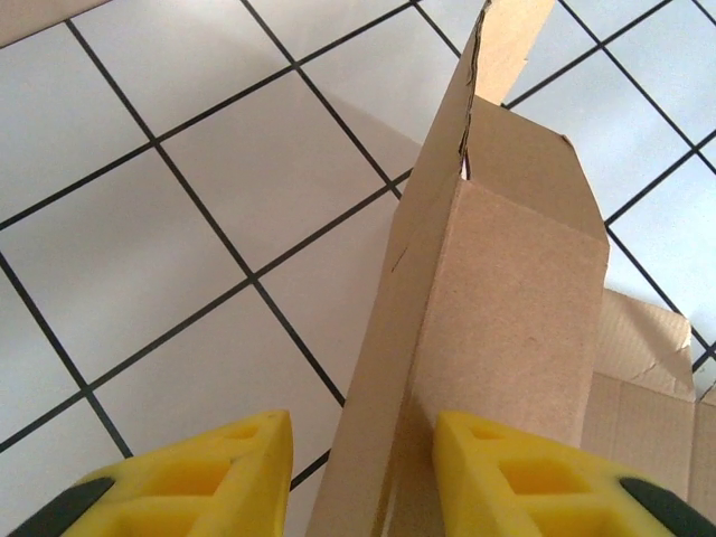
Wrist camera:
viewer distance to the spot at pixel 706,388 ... 0.27 m
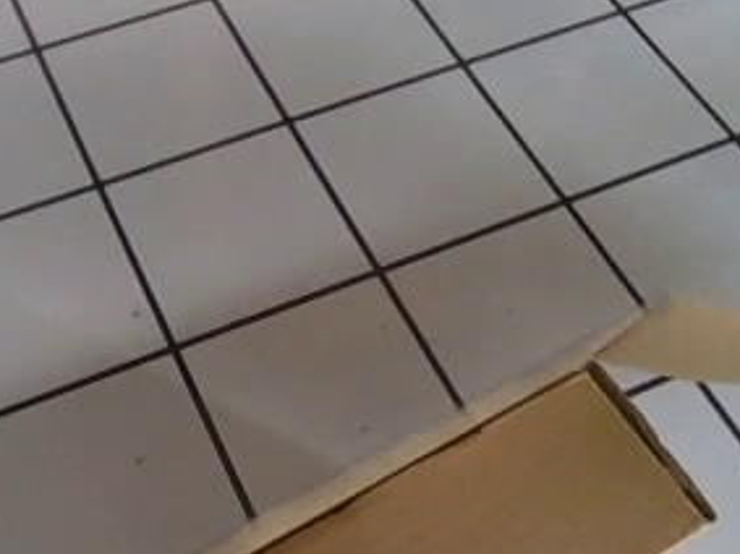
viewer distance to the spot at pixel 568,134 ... 0.53 m
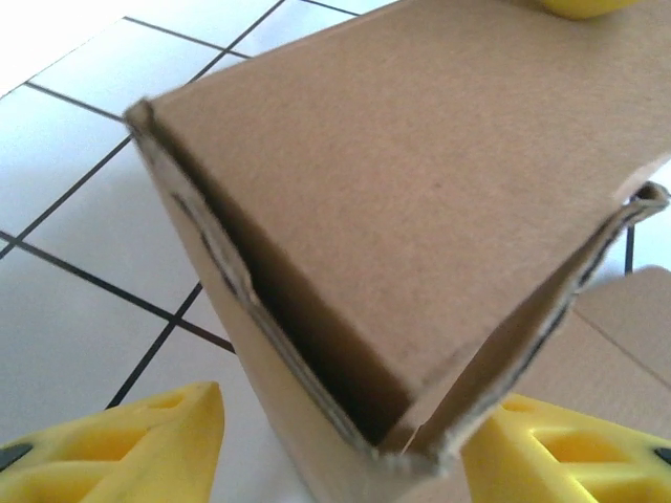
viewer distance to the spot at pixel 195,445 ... 0.08 m
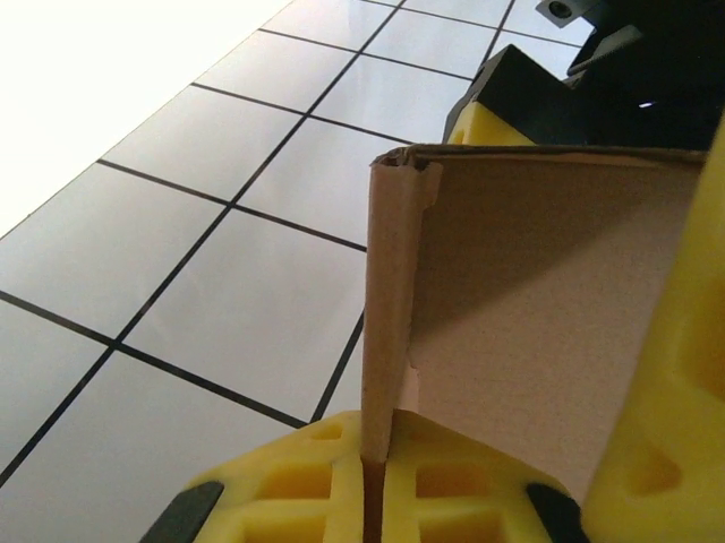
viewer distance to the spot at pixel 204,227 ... 0.25 m
